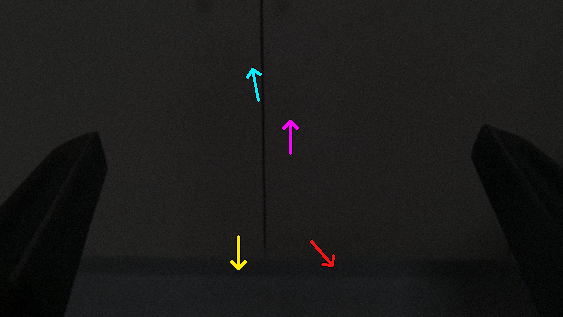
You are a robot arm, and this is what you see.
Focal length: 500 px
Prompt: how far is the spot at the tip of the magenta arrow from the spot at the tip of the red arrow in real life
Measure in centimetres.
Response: 36.6

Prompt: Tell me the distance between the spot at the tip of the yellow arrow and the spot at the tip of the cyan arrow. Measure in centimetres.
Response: 44.5

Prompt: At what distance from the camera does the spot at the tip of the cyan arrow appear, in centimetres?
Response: 57.6

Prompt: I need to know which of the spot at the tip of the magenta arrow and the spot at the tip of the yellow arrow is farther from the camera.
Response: spot at the tip of the yellow arrow

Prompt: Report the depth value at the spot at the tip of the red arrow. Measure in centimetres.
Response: 89.2

